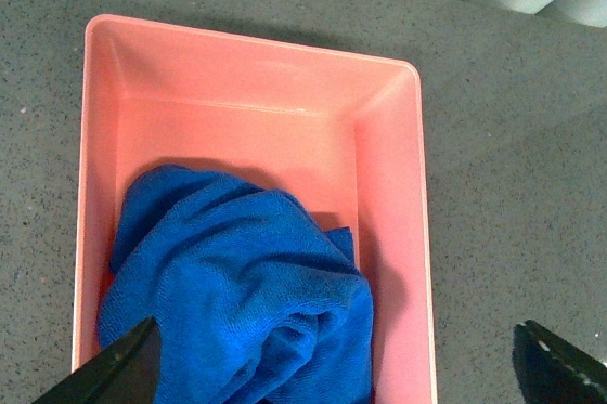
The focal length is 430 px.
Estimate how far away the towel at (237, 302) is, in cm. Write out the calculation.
Actual size ≈ 20.7 cm
Endpoints: (99, 335), (359, 273)
Size in pixels = √((359 − 99)² + (335 − 273)²) = 267 px
Depth = focal length × actual size / size in pixels = 430 × 20.7 / 267 = 33.3 cm
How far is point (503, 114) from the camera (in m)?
0.521
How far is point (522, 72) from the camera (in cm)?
54.2
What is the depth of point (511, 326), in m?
0.480
